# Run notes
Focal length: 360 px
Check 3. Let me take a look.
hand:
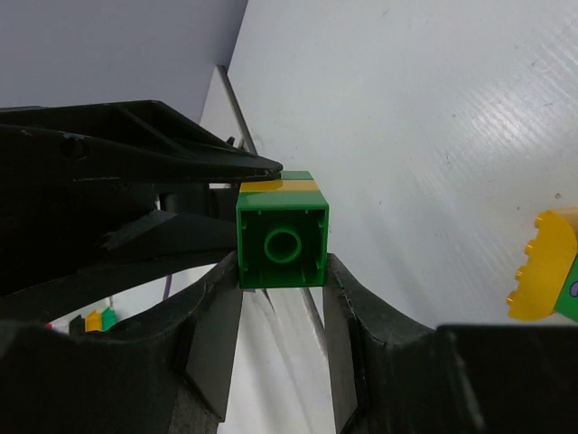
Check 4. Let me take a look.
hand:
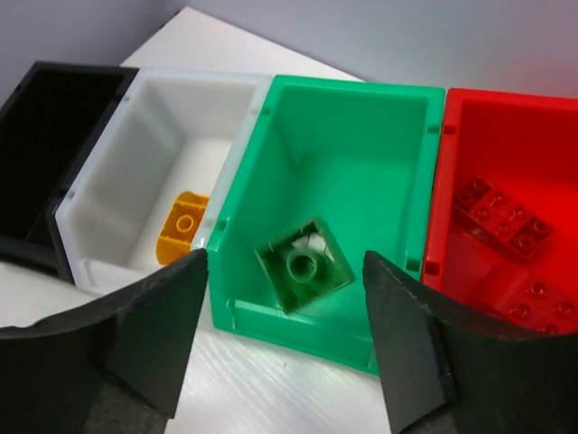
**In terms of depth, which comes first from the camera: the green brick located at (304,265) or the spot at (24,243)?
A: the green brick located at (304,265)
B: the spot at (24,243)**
A

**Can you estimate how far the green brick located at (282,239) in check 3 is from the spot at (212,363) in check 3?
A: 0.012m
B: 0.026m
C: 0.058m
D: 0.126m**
C

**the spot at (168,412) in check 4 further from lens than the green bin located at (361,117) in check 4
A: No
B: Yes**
A

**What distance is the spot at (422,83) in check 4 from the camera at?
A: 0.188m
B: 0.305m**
B

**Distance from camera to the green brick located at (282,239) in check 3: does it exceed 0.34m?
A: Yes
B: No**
B

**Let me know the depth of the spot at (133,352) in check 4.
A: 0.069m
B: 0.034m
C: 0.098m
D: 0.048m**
A

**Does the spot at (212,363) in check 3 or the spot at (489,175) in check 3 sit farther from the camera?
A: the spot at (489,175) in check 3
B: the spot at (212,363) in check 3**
A

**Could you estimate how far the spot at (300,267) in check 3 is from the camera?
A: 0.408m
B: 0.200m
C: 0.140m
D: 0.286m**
C

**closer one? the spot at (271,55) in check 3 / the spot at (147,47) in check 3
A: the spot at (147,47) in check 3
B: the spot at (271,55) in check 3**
B

